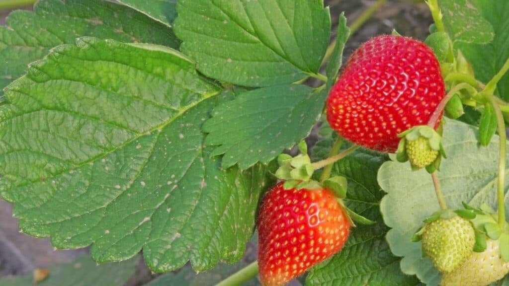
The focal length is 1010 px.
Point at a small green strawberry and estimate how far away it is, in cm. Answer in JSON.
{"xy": [448, 240], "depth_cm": 28.3}
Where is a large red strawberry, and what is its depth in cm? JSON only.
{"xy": [385, 92], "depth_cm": 29.2}
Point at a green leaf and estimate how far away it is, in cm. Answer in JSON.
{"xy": [262, 123], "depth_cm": 31.4}
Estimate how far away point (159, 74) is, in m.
0.323
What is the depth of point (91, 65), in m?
0.316
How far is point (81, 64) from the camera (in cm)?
31.5
